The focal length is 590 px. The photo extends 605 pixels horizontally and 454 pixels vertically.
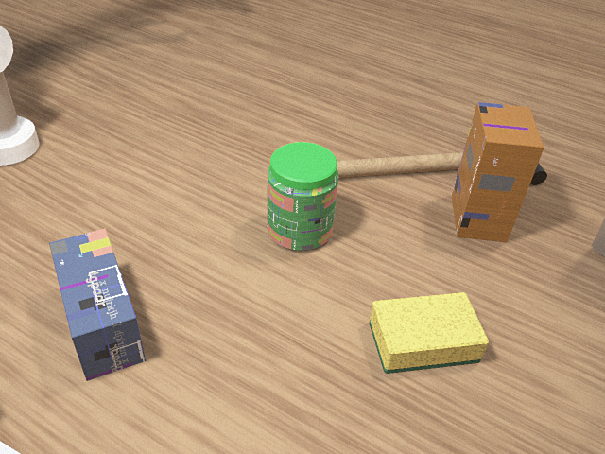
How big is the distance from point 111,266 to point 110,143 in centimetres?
34.8

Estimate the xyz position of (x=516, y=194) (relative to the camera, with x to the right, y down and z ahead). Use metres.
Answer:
(0.265, -0.040, 0.730)

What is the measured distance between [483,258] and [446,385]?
20.7 cm

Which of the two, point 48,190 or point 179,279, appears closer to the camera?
point 179,279

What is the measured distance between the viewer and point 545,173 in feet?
2.85

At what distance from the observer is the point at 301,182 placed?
2.225 feet

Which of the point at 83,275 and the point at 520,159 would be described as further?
the point at 520,159

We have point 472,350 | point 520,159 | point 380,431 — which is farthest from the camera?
point 520,159

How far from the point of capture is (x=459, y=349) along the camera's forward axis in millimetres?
614

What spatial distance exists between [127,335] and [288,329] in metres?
0.18

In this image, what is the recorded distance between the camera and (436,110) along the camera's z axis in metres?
1.03

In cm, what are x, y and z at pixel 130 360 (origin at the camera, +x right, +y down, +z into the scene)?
(-17.7, 13.8, 60.9)

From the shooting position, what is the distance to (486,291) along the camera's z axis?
2.355 feet

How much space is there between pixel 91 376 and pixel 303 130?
1.713ft

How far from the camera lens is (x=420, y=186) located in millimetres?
865

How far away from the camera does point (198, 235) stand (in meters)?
0.77

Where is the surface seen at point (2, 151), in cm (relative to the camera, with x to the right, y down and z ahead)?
(-42.4, -10.6, 83.4)

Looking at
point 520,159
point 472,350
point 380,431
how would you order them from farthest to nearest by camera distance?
1. point 520,159
2. point 472,350
3. point 380,431

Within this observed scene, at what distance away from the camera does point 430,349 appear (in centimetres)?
60.5

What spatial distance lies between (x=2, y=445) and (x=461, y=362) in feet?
1.50

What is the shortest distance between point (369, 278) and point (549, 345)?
217 millimetres

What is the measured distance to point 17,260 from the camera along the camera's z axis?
2.355ft

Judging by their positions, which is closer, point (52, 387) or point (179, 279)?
point (52, 387)
